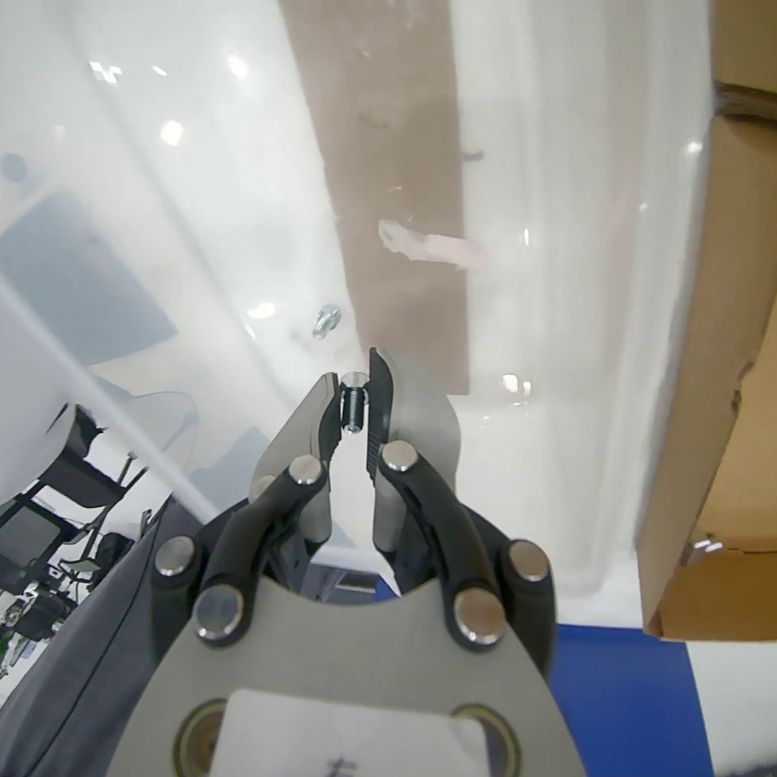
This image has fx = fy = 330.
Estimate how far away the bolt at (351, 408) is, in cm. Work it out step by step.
Physical size ≈ 2.2 cm
Edges: (349, 432), (355, 372)
Size in the image = √((355 - 349)² + (432 - 372)²) = 60 px
Distance from the camera = focal length · physical size / size in the image = 330 · 2.2 / 60 = 12.1 cm
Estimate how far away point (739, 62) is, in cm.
9.6
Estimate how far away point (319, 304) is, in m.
0.187
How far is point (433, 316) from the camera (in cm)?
18.0
